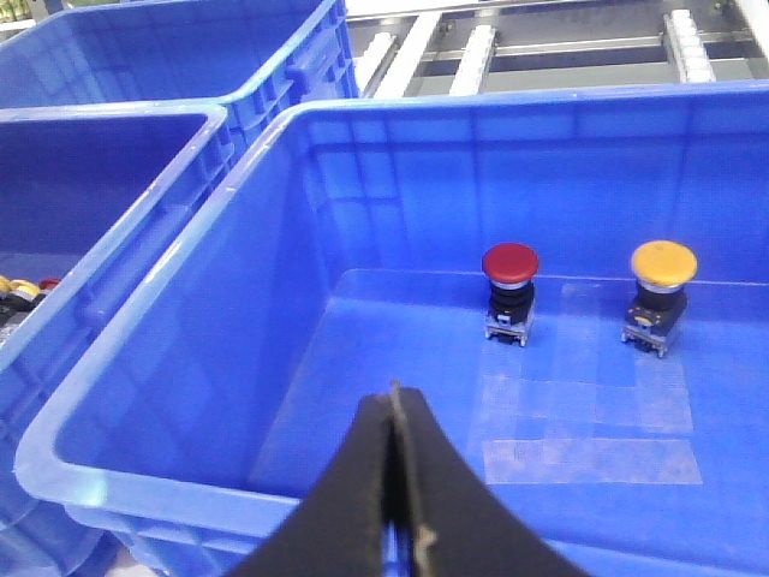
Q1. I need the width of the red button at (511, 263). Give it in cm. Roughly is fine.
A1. Maybe 4 cm.

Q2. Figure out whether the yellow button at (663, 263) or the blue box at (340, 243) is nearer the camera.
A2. I'd say the yellow button.

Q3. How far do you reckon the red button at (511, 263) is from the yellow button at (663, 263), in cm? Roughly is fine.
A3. About 9 cm, straight-line.

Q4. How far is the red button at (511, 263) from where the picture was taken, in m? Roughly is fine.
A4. The camera is 0.41 m from the red button at (511, 263).

